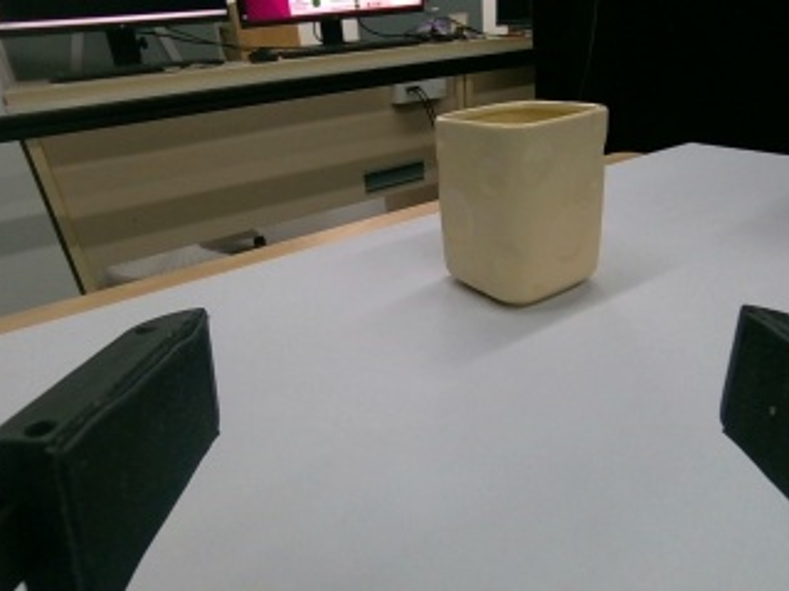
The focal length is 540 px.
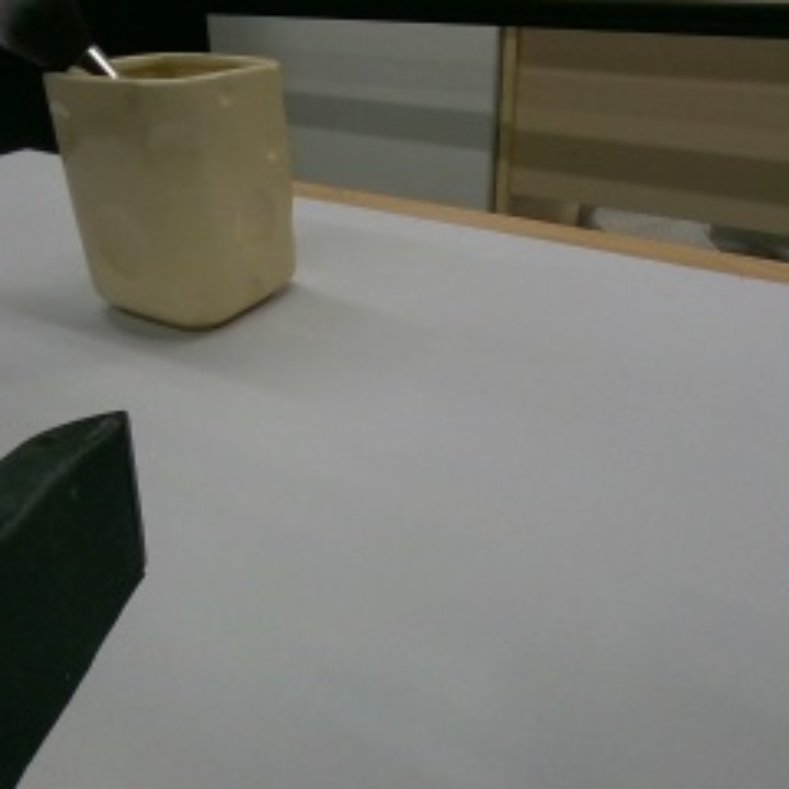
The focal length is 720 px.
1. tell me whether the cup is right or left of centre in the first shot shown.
right
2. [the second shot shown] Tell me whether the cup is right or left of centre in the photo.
left
